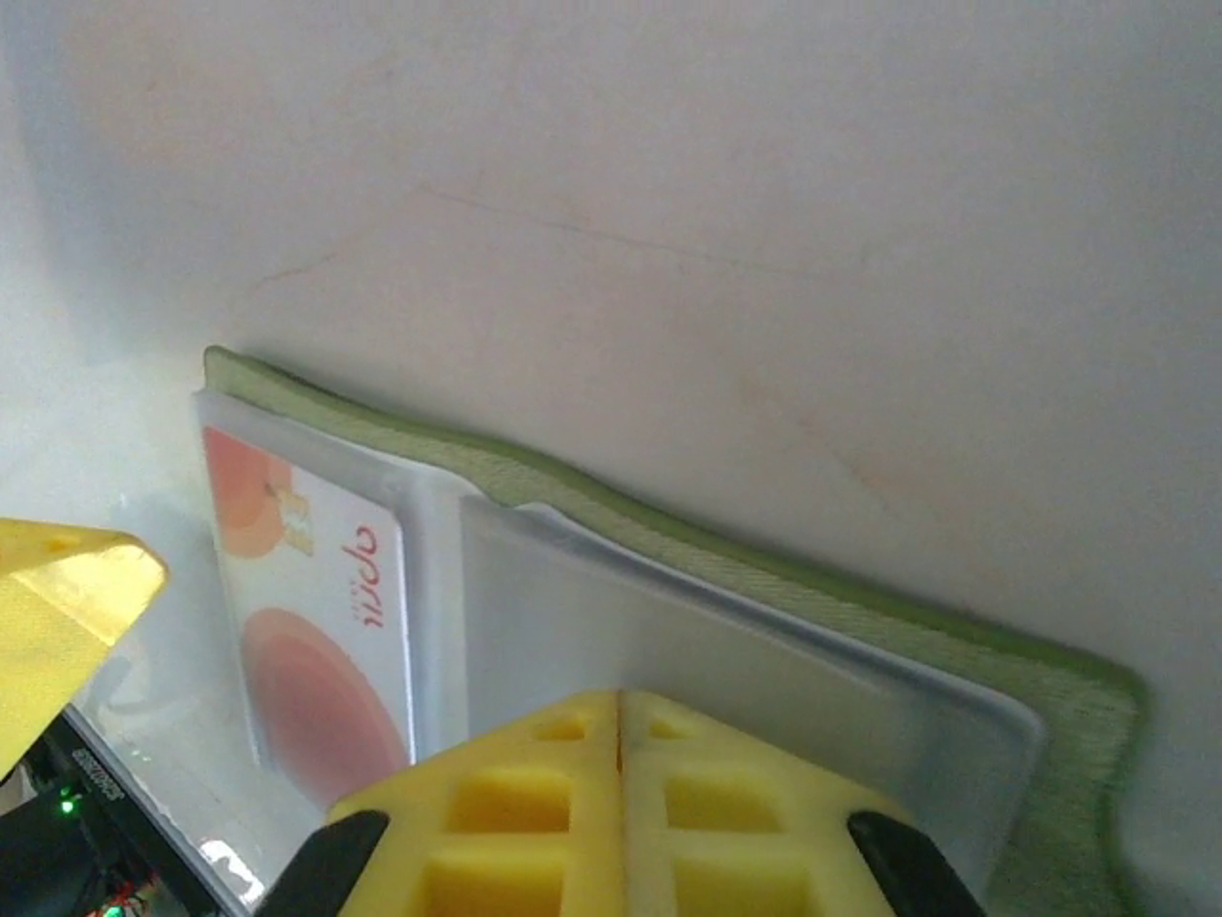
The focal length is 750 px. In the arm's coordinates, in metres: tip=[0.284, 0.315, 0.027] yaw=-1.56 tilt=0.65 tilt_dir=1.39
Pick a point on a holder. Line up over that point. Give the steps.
Holder: pixel (802, 595)
Where the gripper would land: (677, 674)
Error right in the image ≈ 0.018 m
Error up in the image ≈ 0.021 m
Image right, in the arm's axes = (cos(yaw), sin(yaw)) = (cos(-1.56), sin(-1.56)) = (0.011, -1.000)
Image up, in the arm's axes = (-sin(yaw), cos(yaw)) = (1.000, 0.011)
Move = error right × image right + error up × image up = 0.018 × (0.011, -1.000) + 0.021 × (1.000, 0.011) = (0.021, -0.018) m
Target = tip + move = (0.284, 0.315) + (0.021, -0.018) = (0.305, 0.297) m
Distance to move = √(0.021² + (-0.018)²) = 0.028 m
Already lined up (within 0.02 m)? 0.028 ≥ 0.02, so no
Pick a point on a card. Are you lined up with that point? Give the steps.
Card: pixel (316, 612)
Where the gripper would land: (677, 674)
Error right in the image ≈ -0.067 m
Error up in the image ≈ -0.008 m (measured in the arm's xy plane; from this camera angle, the point appears above the landing spot)
Image right, in the arm's axes = (cos(yaw), sin(yaw)) = (cos(-1.56), sin(-1.56)) = (0.011, -1.000)
Image up, in the arm's axes = (-sin(yaw), cos(yaw)) = (1.000, 0.011)
Move = error right × image right + error up × image up = -0.067 × (0.011, -1.000) + (-0.008) × (1.000, 0.011) = (-0.009, 0.067) m
Target = tip + move = (0.284, 0.315) + (-0.009, 0.067) = (0.275, 0.382) m
Distance to move = √((-0.009)² + 0.067²) = 0.068 m
Lined up (within 0.02 m)? 0.068 ≥ 0.02, so no
